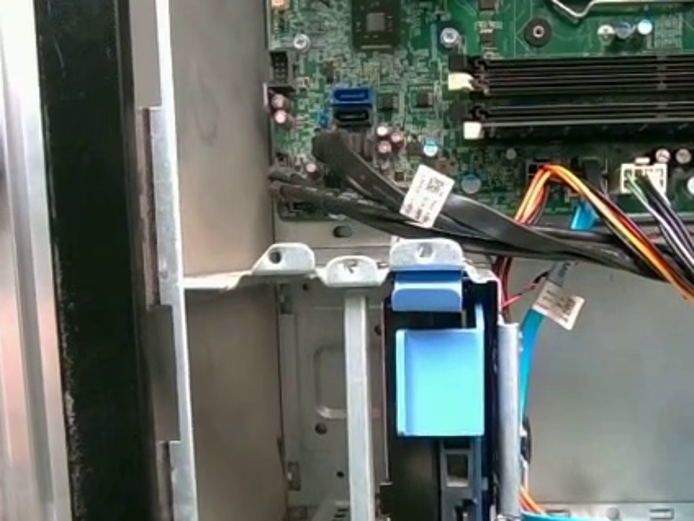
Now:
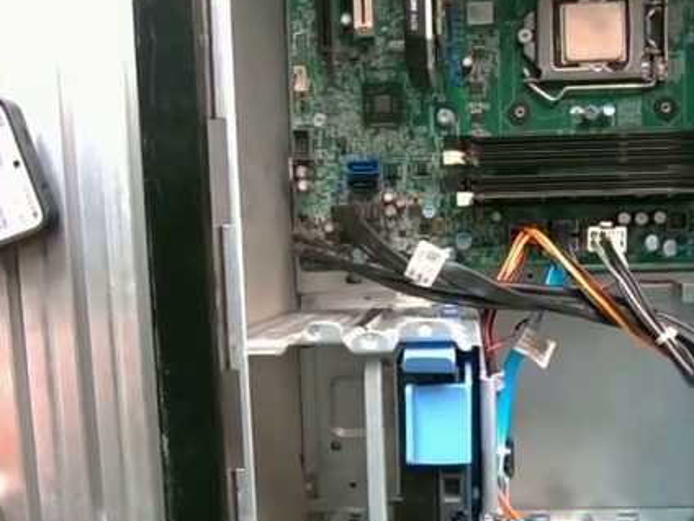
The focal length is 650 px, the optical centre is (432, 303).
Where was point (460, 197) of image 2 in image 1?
[468, 128]
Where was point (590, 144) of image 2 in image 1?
[621, 69]
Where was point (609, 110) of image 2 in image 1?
[645, 28]
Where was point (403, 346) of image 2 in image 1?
[395, 277]
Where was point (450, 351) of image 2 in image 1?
[456, 284]
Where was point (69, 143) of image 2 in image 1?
[6, 72]
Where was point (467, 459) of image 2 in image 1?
[478, 430]
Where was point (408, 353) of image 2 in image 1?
[401, 285]
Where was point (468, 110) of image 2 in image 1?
[477, 30]
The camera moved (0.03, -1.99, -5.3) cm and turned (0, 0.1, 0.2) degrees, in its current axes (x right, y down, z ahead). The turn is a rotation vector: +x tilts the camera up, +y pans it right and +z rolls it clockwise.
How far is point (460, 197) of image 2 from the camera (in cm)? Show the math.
Same point in image 1: (468, 128)
Lens distortion: small
Corrected for the turn = (468, 128) rotated by (0, -0.1, -0.2) degrees = (466, 128)
Parallax in y = 128 - 197 = -69 px
Pixels from centre = 128 - 303 = -175 px
Depth = (focal length * move down - pixels from centre * move ahead) / parallax = (650 * (-1.99) - (-175) * (-5.3)) / (-69) = (-1293.5 - 927.5) / (-69) = -2221 / (-69) = 32.2 cm
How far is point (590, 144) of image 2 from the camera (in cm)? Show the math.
Same point in image 1: (621, 69)
Lens distortion: small
Corrected for the turn = (621, 69) rotated by (0, -0.1, -0.2) degrees = (619, 68)
Parallax in y = 68 - 144 = -76 px
Pixels from centre = 68 - 303 = -235 px
Depth = (focal length * move down - pixels from centre * move ahead) / parallax = (650 * (-1.99) - (-235) * (-5.3)) / (-76) = (-1293.5 - 1245.5) / (-76) = -2539 / (-76) = 33.4 cm
